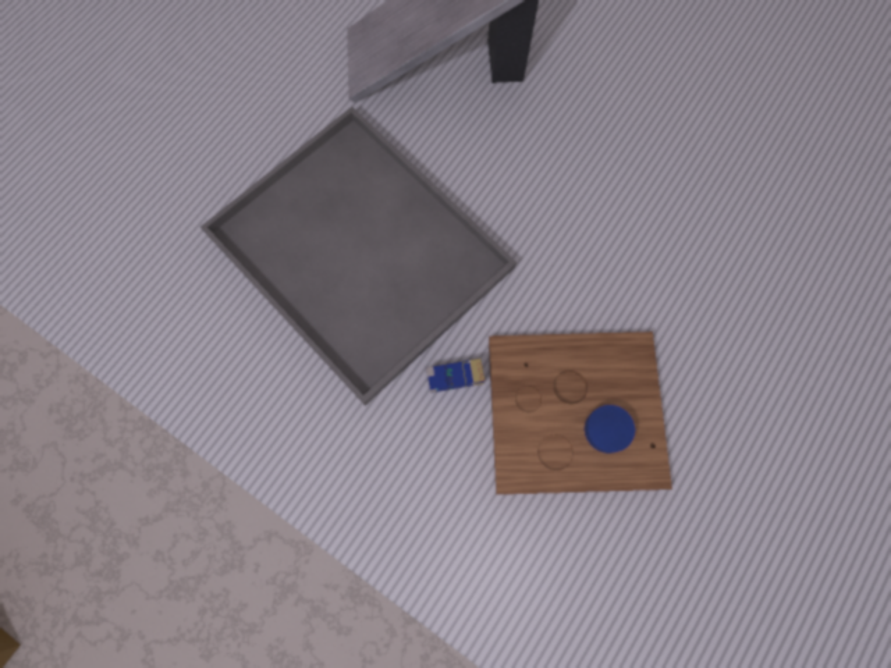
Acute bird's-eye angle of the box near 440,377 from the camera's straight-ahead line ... 80 degrees
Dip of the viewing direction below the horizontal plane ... 75 degrees
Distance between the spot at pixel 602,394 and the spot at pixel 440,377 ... 0.17 m
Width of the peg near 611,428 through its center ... 0.05 m
